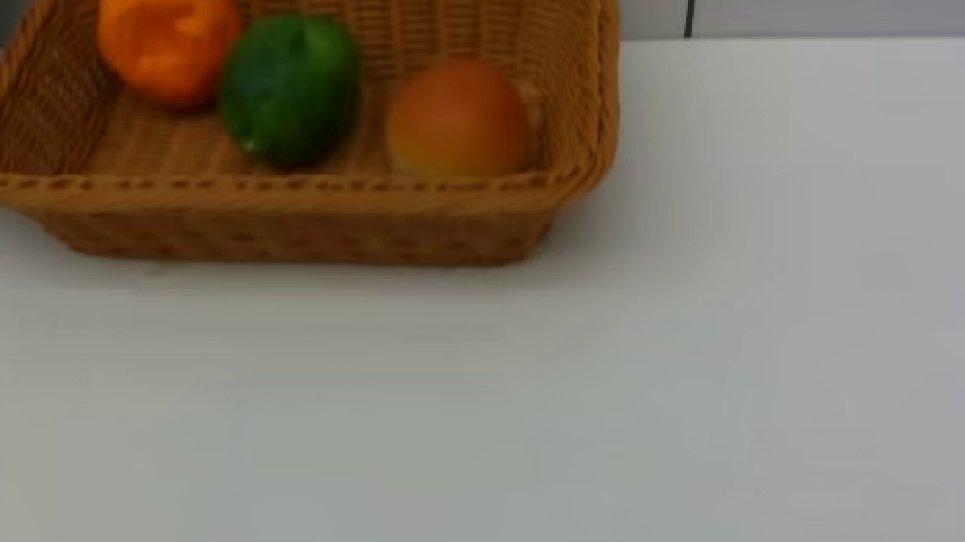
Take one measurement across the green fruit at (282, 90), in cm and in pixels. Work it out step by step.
Actual span ≈ 6.8 cm
Edge pixels: (221, 90), (359, 90)
Span in pixels = 359 - 221 = 138 px
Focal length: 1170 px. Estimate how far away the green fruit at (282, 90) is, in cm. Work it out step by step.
Depth = focal length * actual span / span in pixels = 1170 * 6.8 / 138 = 57.7 cm
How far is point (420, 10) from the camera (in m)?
0.60
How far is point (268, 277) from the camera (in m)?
0.55
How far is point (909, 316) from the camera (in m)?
0.49
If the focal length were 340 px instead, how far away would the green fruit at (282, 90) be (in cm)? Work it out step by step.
Depth = focal length * actual span / span in pixels = 340 * 6.8 / 138 = 16.8 cm
